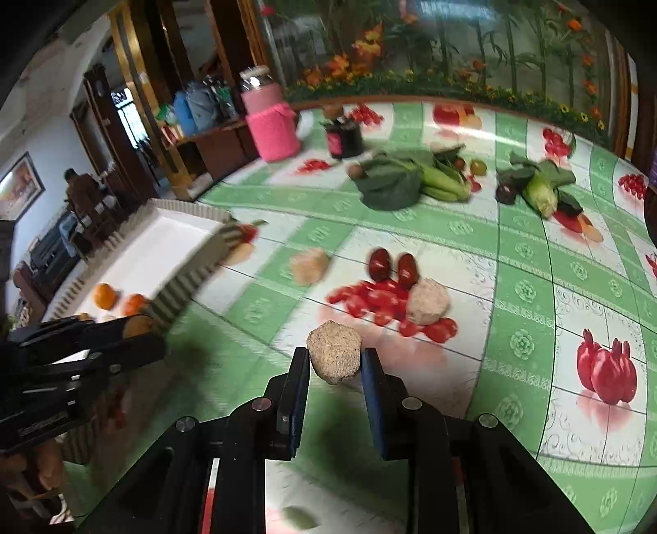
Distance from the spot at x=406, y=466 to the spot at x=323, y=215 in centimetres? Return JSON.
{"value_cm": 23.8}
Need to know the nearer one: the spot at x=449, y=242 or the spot at x=406, y=466. Return JSON.
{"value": "spot at x=406, y=466"}
The spot at x=310, y=180 or the spot at x=218, y=337: which one is nearer the camera? Return JSON.
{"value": "spot at x=218, y=337"}
What's the additional depth of the spot at x=323, y=215 compared with the spot at x=122, y=367 in centimetres? Return JSON.
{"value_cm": 16.5}
